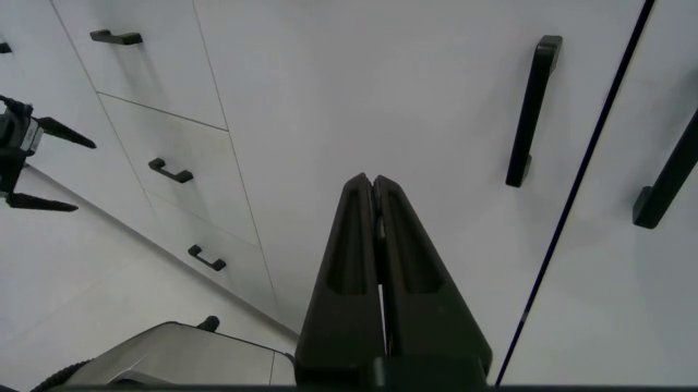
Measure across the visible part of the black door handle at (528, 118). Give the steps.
Physical size ≈ 10.0 cm
Endpoints: (511, 186), (551, 36)
Size in the image = √((551 - 511)² + (186 - 36)²) = 155 px
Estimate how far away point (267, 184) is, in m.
0.482
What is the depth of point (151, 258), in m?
1.004
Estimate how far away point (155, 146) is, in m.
0.626
